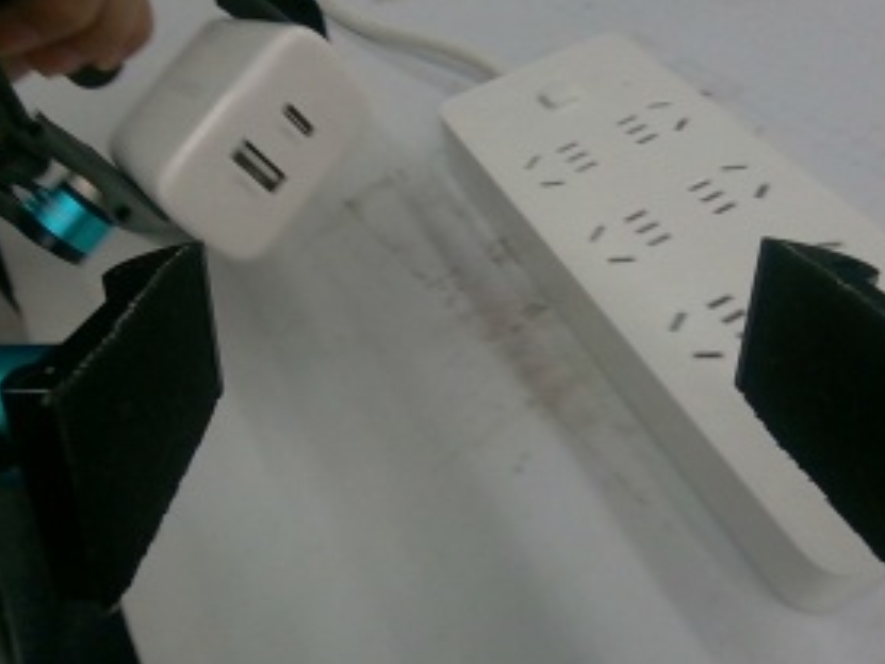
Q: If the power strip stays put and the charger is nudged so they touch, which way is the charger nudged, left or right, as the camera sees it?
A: right
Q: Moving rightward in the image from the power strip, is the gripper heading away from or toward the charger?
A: away from
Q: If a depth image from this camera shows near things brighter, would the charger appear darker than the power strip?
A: no
